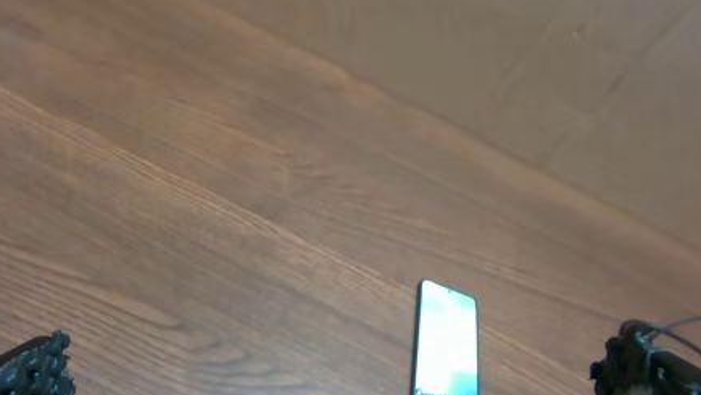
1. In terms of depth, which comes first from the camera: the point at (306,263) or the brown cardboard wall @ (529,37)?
The point at (306,263).
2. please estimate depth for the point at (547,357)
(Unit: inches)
About 25.7 inches.
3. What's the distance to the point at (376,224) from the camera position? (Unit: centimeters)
About 67.6 centimeters.
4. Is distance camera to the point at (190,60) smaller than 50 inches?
Yes.
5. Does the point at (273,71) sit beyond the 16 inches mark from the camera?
Yes.
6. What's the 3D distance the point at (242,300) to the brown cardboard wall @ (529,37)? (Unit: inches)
About 22.3 inches.
